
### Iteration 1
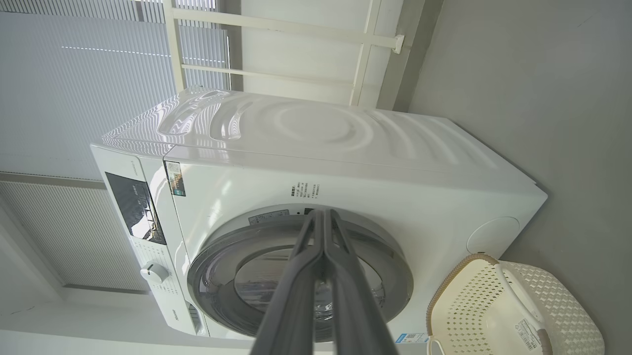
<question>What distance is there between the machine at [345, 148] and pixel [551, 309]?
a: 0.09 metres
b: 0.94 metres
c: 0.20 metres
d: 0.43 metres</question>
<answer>d</answer>

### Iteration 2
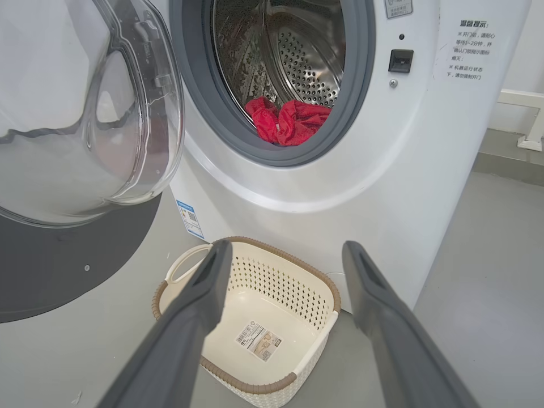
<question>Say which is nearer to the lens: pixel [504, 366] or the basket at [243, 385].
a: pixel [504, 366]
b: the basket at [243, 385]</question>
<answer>b</answer>

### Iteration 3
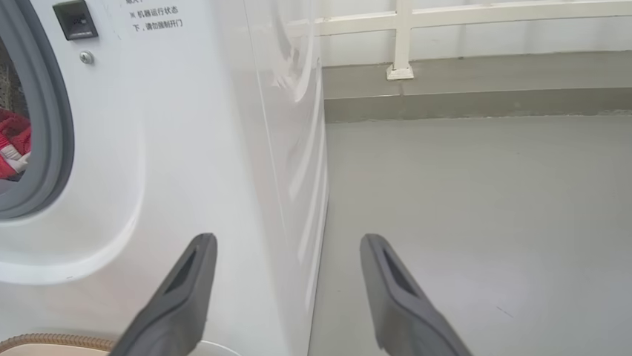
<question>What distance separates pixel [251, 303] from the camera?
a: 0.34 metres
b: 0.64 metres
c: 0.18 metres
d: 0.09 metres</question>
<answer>a</answer>
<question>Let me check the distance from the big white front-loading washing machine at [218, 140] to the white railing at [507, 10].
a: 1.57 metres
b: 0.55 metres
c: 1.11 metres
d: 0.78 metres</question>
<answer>c</answer>
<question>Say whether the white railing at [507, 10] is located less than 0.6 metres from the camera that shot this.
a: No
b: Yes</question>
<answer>a</answer>
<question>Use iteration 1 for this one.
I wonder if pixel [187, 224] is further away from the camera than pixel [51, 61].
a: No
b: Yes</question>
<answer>a</answer>
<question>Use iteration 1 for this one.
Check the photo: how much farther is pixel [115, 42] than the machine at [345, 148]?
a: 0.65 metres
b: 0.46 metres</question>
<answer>a</answer>
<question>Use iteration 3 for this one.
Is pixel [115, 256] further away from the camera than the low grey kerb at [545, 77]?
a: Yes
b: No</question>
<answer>b</answer>
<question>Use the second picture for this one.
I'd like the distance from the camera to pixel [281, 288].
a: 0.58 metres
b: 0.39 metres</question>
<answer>a</answer>
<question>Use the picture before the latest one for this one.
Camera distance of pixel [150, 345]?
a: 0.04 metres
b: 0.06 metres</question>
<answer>b</answer>
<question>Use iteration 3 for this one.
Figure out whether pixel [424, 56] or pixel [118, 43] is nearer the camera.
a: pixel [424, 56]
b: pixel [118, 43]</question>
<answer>b</answer>
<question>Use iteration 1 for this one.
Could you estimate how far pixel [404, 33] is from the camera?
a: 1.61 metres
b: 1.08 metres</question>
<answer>b</answer>
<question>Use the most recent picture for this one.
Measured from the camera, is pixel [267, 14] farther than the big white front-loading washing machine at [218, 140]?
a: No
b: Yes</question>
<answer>b</answer>
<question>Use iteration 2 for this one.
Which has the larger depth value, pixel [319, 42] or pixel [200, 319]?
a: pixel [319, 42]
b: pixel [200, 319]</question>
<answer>a</answer>
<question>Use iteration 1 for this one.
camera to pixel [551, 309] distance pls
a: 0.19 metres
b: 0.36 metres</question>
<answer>b</answer>
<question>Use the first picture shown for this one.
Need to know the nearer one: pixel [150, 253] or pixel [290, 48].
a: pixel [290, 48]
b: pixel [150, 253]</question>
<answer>b</answer>
